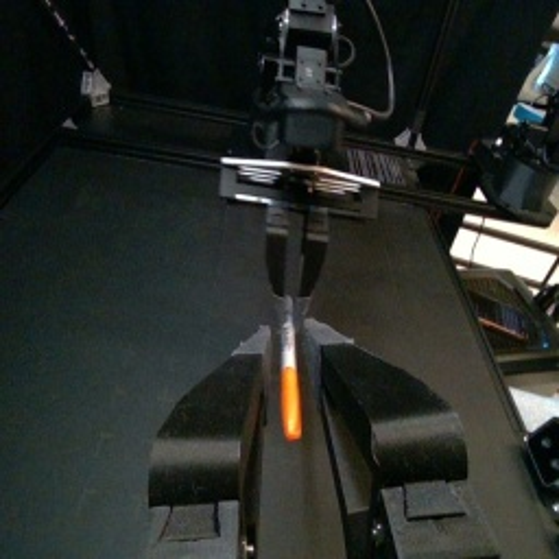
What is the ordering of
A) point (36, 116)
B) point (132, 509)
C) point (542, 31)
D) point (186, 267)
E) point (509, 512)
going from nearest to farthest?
point (132, 509) < point (509, 512) < point (186, 267) < point (36, 116) < point (542, 31)

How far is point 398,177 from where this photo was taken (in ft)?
2.60

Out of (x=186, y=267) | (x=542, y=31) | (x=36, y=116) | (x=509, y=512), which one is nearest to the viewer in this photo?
(x=509, y=512)

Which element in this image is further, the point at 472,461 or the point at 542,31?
the point at 542,31

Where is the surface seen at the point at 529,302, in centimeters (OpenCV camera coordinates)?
(65.6, 3.7, 88.6)

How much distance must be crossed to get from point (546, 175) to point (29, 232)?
0.95 meters

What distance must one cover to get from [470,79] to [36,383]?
927 millimetres

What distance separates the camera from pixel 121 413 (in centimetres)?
36.5

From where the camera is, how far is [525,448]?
0.42 metres

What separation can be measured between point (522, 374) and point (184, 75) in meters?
0.95

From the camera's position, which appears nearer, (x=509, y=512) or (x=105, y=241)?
(x=509, y=512)

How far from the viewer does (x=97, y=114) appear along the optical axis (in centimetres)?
74.5

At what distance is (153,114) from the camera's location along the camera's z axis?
788 mm

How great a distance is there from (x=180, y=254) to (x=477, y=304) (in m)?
0.72

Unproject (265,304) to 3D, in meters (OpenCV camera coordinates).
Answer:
(-0.020, 0.022, 0.491)

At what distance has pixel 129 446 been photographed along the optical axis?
13.62 inches

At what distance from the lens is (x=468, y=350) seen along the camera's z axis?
1.641 ft

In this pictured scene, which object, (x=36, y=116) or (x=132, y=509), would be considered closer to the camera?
(x=132, y=509)

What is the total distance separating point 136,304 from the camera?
45.5cm

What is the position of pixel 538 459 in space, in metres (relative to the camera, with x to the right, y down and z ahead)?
(0.301, 0.153, 0.393)

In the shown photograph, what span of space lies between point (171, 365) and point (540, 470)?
0.44 meters

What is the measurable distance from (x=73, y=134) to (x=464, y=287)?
75.8 centimetres

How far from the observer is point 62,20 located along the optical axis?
633 mm
